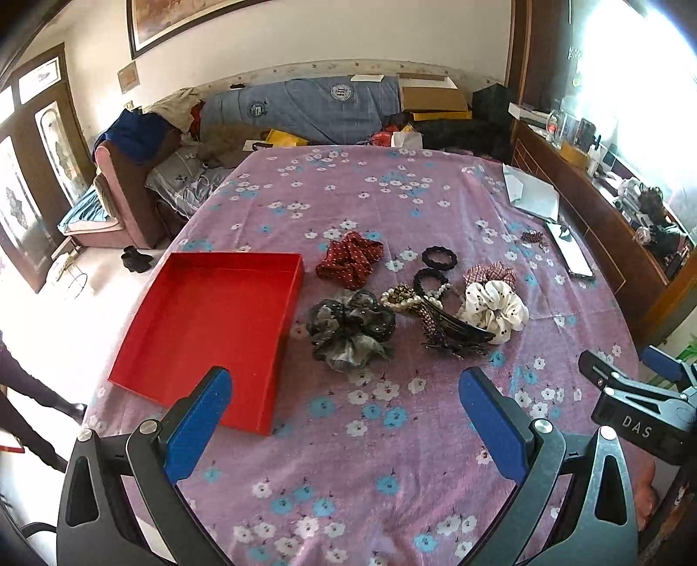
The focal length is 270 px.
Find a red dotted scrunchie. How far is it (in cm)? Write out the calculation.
Pixel: (349, 259)
Opposite edges: (336, 282), (363, 237)
Apparent span = sqrt((363 - 336)^2 + (282 - 237)^2) = 52 px
Actual span: about 7.7 cm
Depth = focal length * actual span / apparent span = 270 * 7.7 / 52 = 40.0 cm
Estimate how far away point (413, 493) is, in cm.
20.2
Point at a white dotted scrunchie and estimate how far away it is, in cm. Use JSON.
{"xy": [495, 309], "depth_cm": 30.0}
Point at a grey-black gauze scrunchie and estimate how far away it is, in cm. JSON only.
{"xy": [351, 329], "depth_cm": 28.7}
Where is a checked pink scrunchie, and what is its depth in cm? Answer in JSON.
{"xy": [490, 272], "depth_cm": 34.4}
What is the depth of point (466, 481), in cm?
20.3
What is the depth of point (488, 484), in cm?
19.6
